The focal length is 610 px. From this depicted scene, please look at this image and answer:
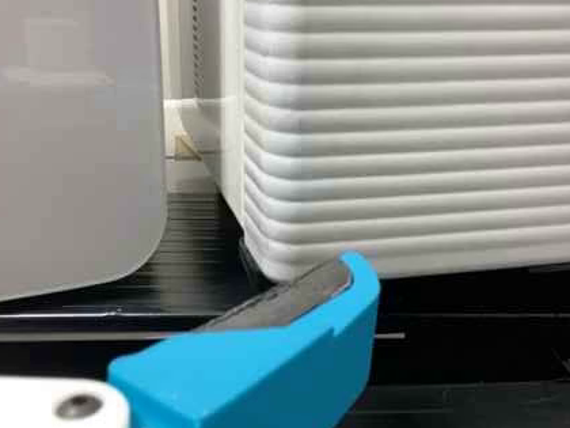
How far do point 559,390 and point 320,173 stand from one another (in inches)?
6.05

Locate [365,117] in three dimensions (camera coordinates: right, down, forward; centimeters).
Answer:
(2.5, -3.0, 19.1)

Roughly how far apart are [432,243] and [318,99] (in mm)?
66

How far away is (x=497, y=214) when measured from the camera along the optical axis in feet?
0.692

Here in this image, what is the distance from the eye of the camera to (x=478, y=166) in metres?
0.204

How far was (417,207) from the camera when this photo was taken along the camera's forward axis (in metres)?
0.207

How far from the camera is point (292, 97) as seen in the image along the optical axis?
18.6 centimetres

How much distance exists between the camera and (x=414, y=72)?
188 millimetres

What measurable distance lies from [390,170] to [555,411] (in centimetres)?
13.5

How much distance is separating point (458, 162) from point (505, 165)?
0.016 m

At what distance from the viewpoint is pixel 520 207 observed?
0.696 ft

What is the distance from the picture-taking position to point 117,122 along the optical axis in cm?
22.1

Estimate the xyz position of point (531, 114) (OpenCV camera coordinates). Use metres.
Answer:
(0.079, -0.032, 0.198)

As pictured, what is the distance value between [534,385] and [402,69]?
0.526 feet

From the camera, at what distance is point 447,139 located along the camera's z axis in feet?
0.649

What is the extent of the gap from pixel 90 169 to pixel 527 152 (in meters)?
0.154

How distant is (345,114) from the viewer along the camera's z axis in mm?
190

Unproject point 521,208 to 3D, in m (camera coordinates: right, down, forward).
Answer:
(0.081, -0.002, 0.212)
